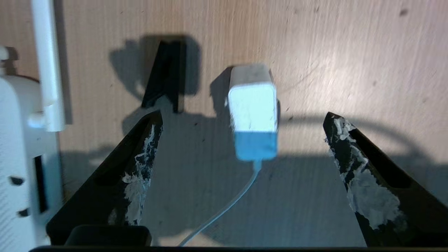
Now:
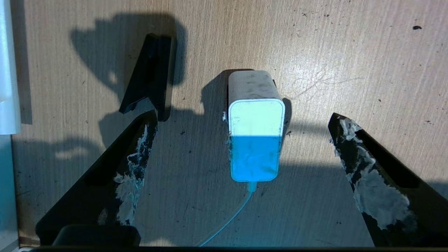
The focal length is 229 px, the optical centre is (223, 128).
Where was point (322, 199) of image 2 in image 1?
[328, 180]
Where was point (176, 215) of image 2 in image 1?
[195, 199]
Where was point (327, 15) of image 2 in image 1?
[317, 9]
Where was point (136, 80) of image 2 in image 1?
[154, 80]
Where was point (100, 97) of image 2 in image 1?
[126, 97]
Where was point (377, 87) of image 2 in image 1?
[371, 70]
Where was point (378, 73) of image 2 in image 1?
[371, 58]
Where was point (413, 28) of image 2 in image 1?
[400, 12]
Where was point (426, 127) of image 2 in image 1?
[425, 105]
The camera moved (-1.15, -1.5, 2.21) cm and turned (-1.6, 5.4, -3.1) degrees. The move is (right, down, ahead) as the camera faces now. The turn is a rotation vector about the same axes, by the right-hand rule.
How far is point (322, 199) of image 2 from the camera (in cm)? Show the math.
Match in image 1: (328, 180)
Lens distortion: small
Without the rotation = (328, 180) rotated by (1.6, -5.4, 3.1) degrees = (300, 176)
Parallax in y = 176 − 199 = -23 px
Pixels from centre = 176 − 128 = 48 px
Depth = (focal length × move down − pixels from centre × move ahead) ÷ parallax = (229 × (-1.5) − 48 × 2.21) ÷ (-23) = (-343.5 − 106.08) ÷ (-23) = -449.58 ÷ (-23) = 19.5 cm
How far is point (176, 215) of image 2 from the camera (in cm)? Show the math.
Match in image 1: (195, 199)
Lens distortion: small
Without the rotation = (195, 199) rotated by (1.6, -5.4, 3.1) degrees = (169, 191)
Parallax in y = 191 − 215 = -24 px
Pixels from centre = 191 − 128 = 63 px
Depth = (focal length × move down − pixels from centre × move ahead) ÷ parallax = (229 × (-1.5) − 63 × 2.21) ÷ (-24) = (-343.5 − 139.23) ÷ (-24) = -482.73 ÷ (-24) = 20.1 cm
